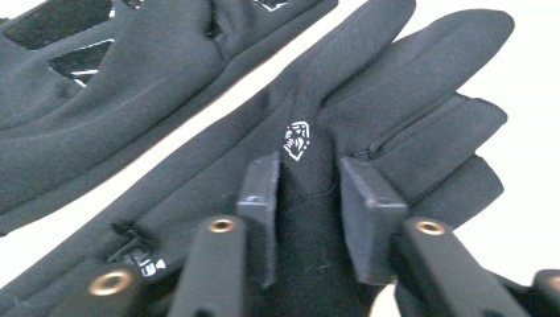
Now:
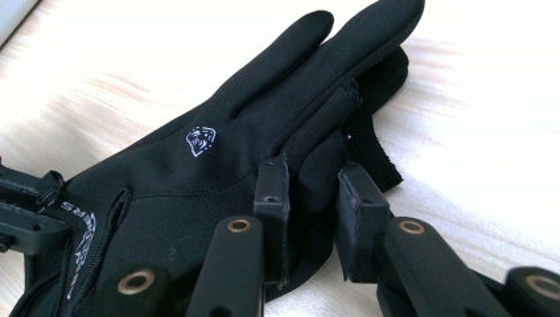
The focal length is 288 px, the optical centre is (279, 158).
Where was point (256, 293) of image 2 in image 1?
on the gripper
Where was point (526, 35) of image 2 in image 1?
out of view
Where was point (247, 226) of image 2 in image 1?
on the gripper
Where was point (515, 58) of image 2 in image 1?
out of view
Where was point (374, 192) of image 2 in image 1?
on the gripper
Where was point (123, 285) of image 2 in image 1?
on the gripper
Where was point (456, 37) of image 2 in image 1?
out of view
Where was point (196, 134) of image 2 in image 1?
moved
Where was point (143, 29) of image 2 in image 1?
out of view
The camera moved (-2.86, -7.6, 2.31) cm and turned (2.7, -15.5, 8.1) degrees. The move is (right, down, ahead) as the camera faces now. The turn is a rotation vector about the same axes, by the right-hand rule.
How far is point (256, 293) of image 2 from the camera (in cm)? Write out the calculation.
Match in image 1: it moves with the camera, so can't triangulate
Depth by eye ~ 5.0 cm
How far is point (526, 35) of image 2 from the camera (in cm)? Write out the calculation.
Match in image 1: out of view, so can't triangulate
Depth by eye ~ 12.8 cm
